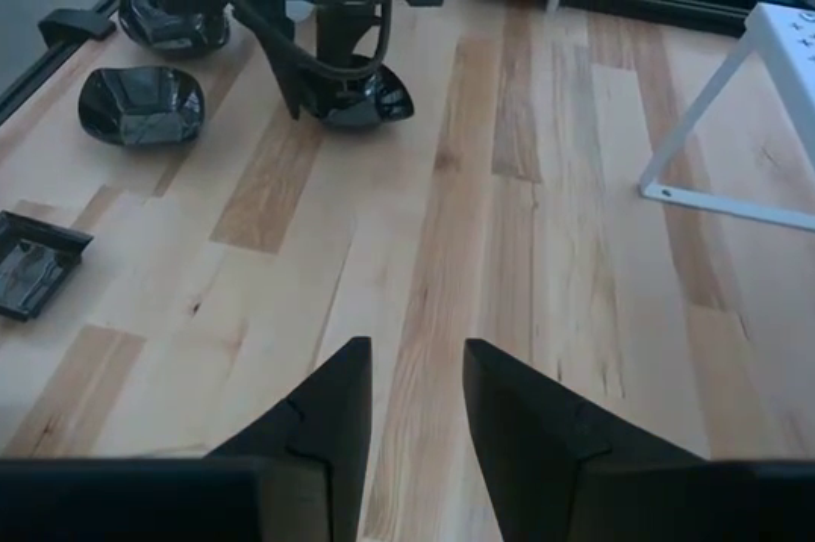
Q1. Am I, at my fingertips, closer than 20 inches to the glossy black dish at pixel 9,271? Answer in JSON.
A1. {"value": true}

